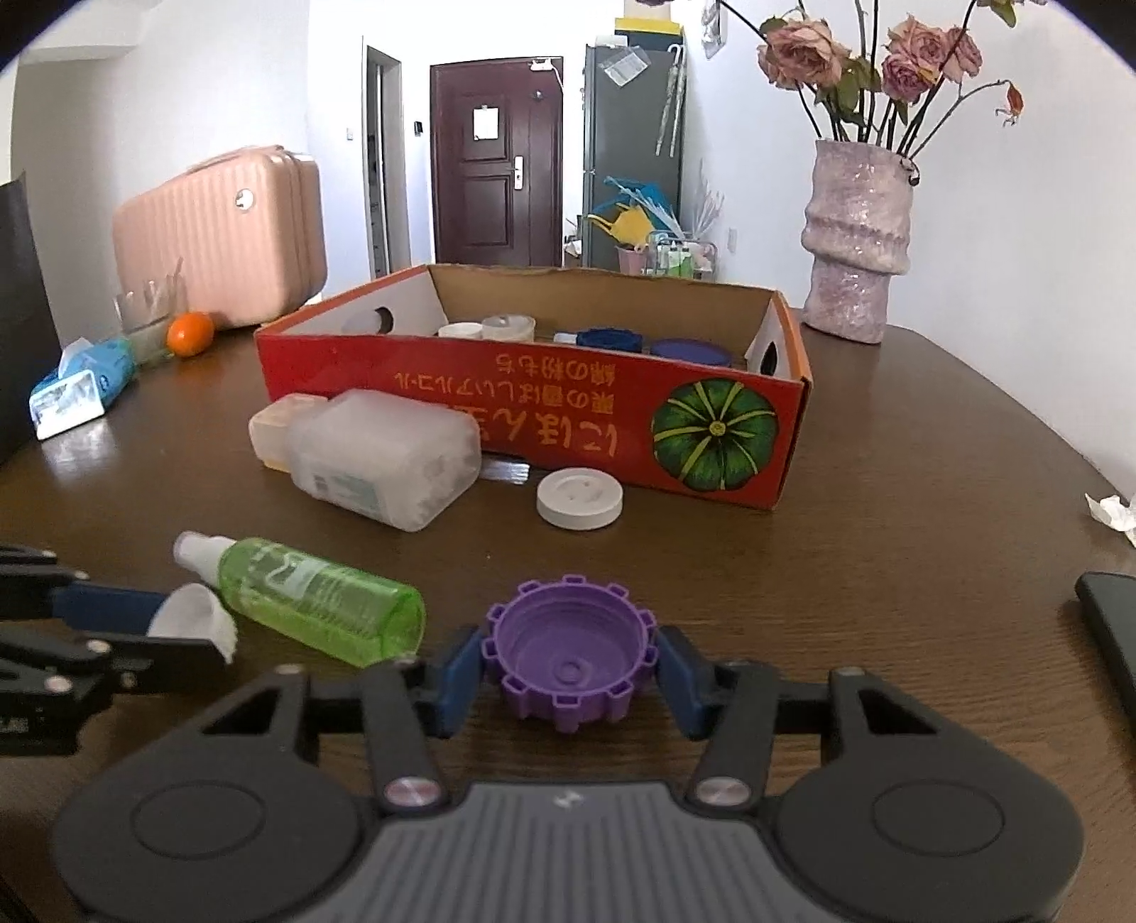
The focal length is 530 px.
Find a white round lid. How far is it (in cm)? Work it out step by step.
Position in the image: (579, 500)
Edge pixels: (536, 499), (623, 499)
Apparent size = 623 - 536 = 87 px
Real size ≈ 4.0 cm
Distance = focal length * real size / apparent size = 530 * 4.0 / 87 = 24.4 cm
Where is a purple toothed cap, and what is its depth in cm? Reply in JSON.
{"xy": [569, 654], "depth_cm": 15.0}
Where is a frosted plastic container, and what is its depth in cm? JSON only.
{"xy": [388, 459], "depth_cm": 22.2}
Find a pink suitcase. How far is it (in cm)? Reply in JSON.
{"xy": [221, 235], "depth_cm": 48.0}
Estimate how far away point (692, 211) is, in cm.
233.1
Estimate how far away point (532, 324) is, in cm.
43.0
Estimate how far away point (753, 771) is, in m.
0.060
